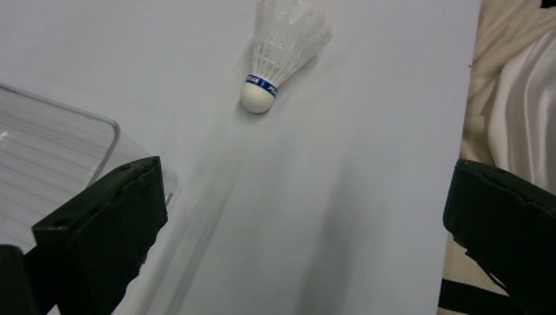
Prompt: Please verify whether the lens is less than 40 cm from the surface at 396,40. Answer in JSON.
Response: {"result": true}

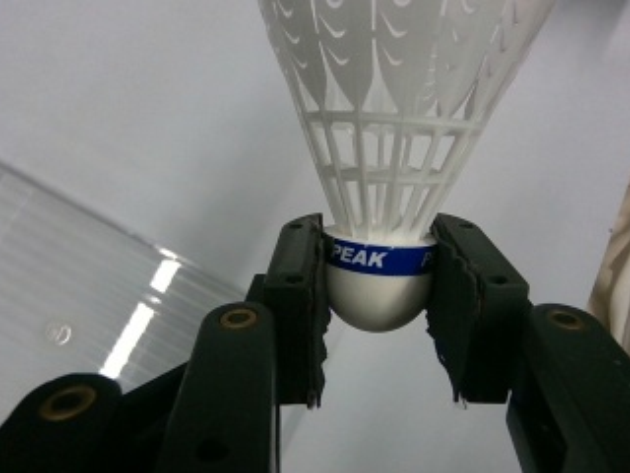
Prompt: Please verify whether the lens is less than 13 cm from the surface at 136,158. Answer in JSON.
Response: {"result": false}

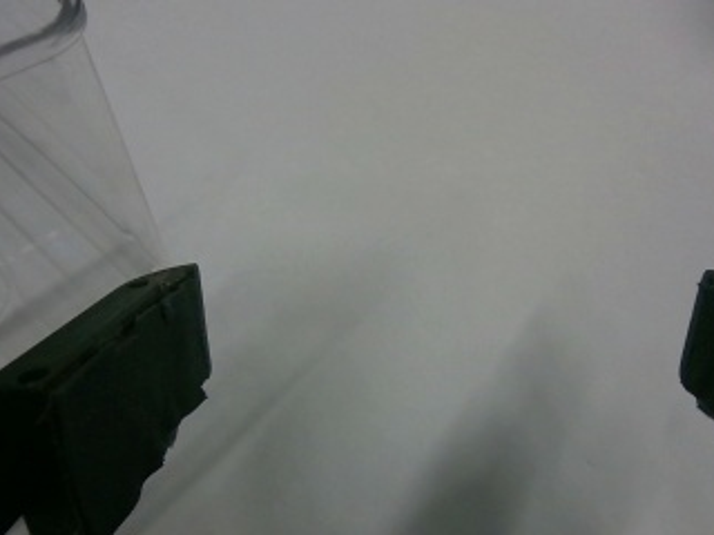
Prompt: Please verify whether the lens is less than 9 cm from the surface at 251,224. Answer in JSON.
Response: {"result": false}

